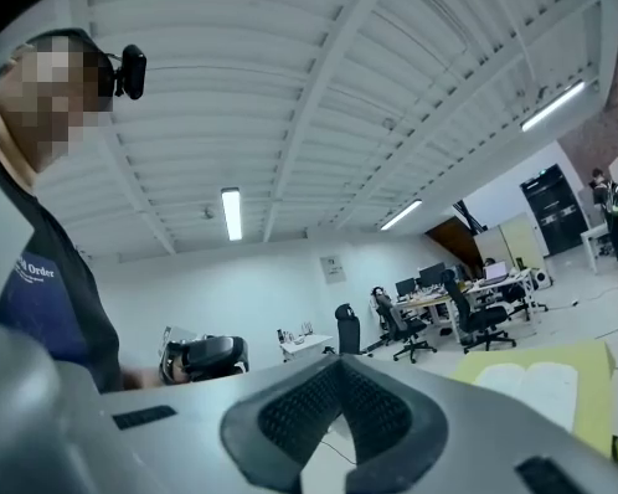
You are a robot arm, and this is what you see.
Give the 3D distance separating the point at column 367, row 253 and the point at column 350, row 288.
102 cm
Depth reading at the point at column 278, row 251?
379 cm
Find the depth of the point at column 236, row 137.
176 cm
